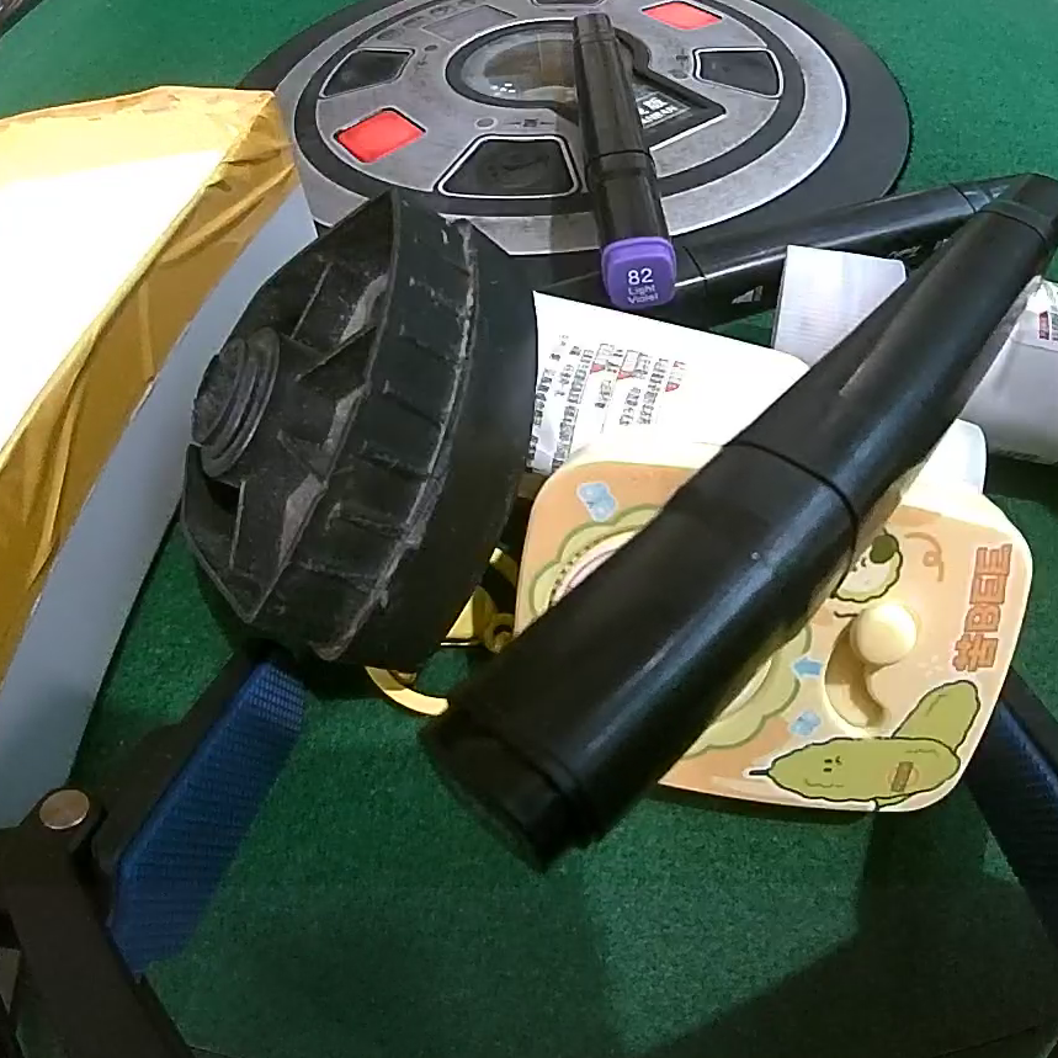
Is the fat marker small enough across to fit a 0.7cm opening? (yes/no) no
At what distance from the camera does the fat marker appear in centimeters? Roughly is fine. roughly 7cm
